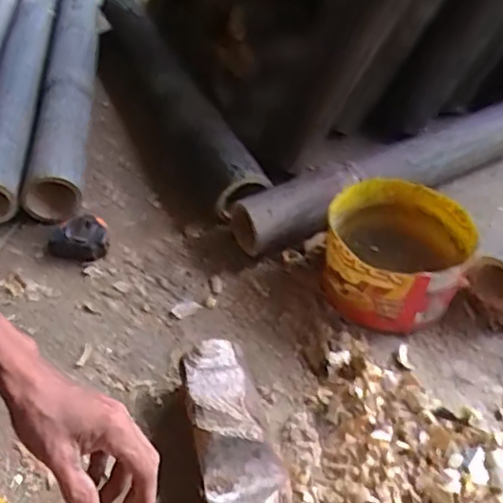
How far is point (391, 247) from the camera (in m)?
0.684
